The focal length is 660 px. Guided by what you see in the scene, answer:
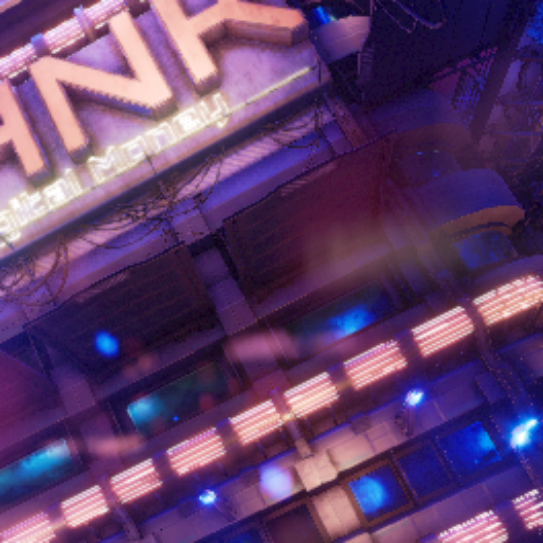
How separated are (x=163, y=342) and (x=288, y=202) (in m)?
5.34

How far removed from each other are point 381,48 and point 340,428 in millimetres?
9445

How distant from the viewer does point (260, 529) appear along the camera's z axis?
16535 millimetres

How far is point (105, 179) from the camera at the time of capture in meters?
18.5

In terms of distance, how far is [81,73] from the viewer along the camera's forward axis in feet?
65.0

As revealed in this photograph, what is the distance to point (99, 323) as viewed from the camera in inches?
629

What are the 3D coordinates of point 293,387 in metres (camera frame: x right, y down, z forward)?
(0.52, 3.17, 17.52)

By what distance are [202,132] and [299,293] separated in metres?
5.28

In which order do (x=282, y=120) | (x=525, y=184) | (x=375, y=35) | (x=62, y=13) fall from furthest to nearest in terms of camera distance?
(x=525, y=184), (x=62, y=13), (x=282, y=120), (x=375, y=35)

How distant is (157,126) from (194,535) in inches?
453

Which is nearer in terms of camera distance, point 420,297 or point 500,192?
point 420,297

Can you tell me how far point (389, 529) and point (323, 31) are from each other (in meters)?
14.5

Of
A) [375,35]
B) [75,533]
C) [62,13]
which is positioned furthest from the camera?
[62,13]

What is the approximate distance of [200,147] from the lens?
1938 cm

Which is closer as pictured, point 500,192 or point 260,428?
point 260,428

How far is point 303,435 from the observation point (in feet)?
54.7

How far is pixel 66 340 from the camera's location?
15837 millimetres

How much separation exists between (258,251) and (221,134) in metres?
4.23

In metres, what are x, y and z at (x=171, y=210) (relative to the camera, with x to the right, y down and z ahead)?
(-2.95, -1.61, 19.36)

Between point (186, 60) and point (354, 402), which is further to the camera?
point (186, 60)

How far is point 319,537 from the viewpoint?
54.5ft

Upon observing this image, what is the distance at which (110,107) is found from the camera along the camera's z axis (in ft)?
65.8

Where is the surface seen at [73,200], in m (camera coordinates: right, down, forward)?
(-5.58, -1.88, 18.43)
